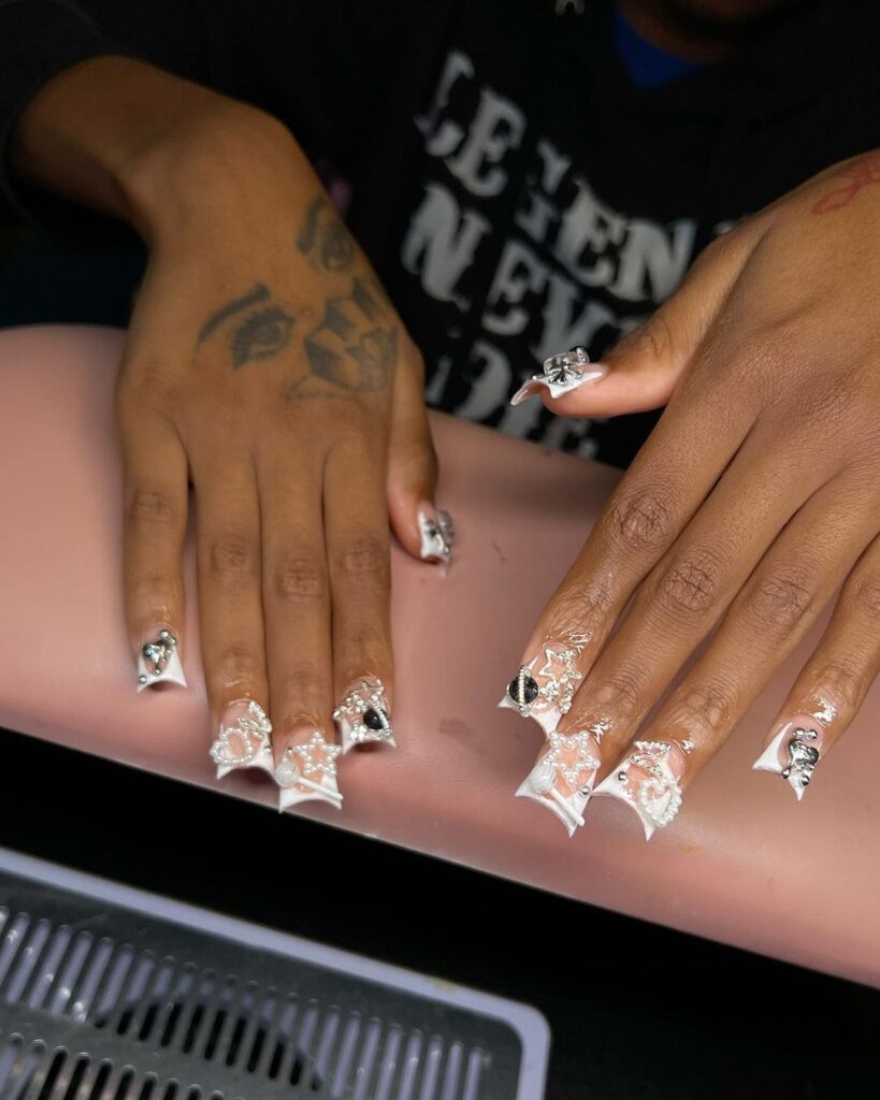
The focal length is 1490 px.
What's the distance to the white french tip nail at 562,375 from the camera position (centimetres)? The camera is 37.3 centimeters from the white french tip nail at 562,375.
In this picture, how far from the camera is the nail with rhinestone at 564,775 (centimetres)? Maybe 34.4 centimeters.
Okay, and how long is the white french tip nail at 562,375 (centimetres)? It's about 2.5 centimeters long.
